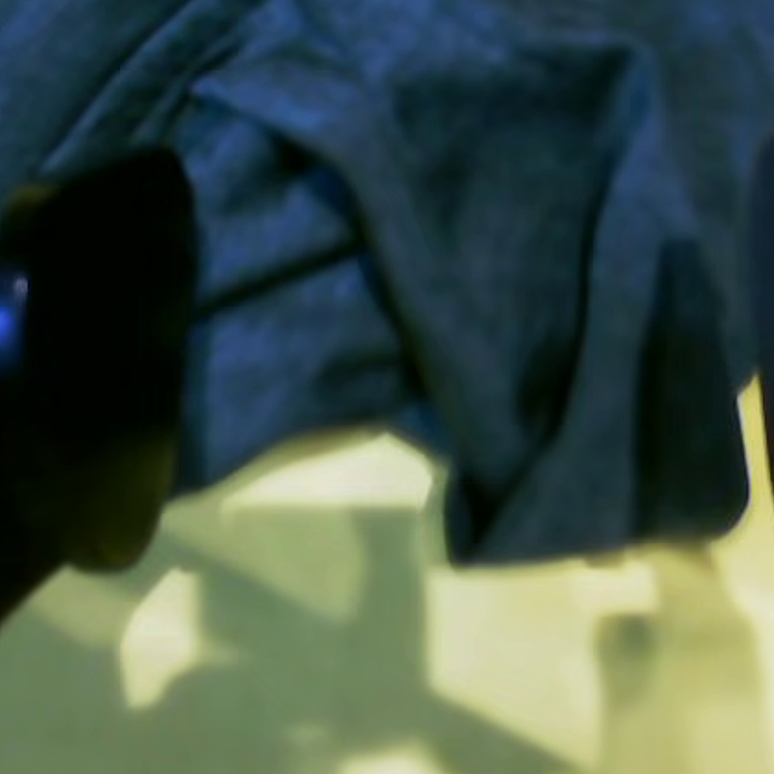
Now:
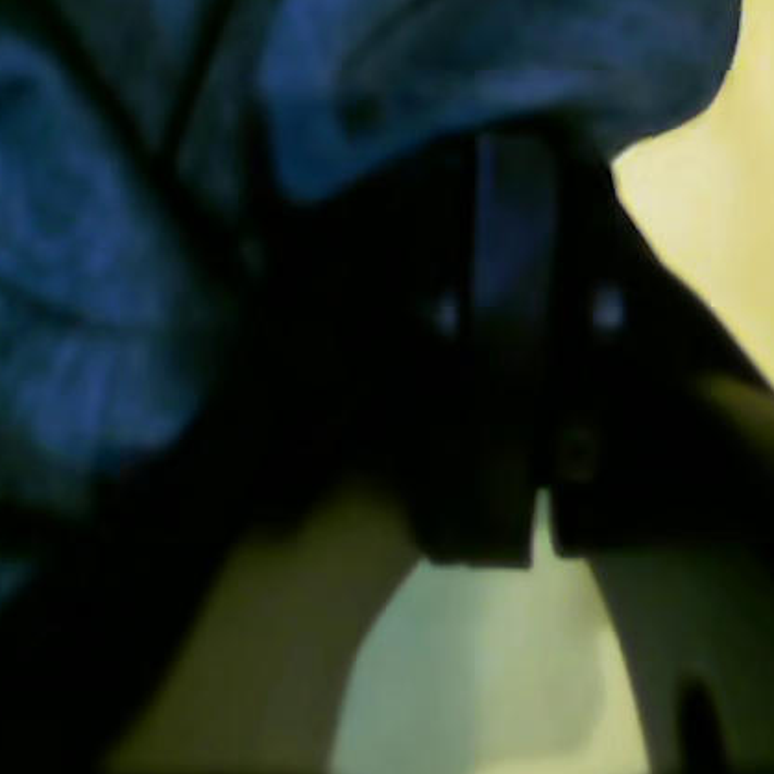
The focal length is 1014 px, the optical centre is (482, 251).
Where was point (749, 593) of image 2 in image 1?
on the gripper
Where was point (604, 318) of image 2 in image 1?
on the gripper
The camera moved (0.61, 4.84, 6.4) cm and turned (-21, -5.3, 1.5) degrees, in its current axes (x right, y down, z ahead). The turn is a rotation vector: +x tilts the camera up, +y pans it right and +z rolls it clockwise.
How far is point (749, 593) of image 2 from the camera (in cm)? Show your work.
Same point in image 1: it moves with the camera, so can't triangulate
Depth by eye ≈ 6.9 cm
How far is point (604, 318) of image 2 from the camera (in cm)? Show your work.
Same point in image 1: it moves with the camera, so can't triangulate
Depth by eye ≈ 9.3 cm
